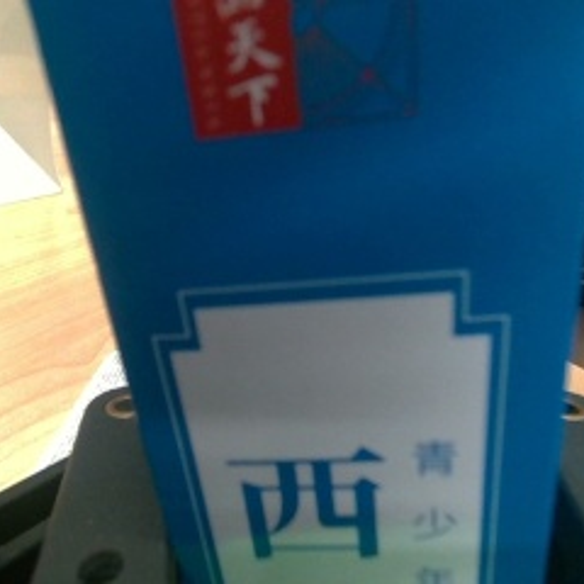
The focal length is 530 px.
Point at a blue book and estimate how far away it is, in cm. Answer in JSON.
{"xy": [332, 149], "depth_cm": 4.2}
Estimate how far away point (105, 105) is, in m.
0.042
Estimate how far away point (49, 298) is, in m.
0.294
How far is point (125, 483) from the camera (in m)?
0.068
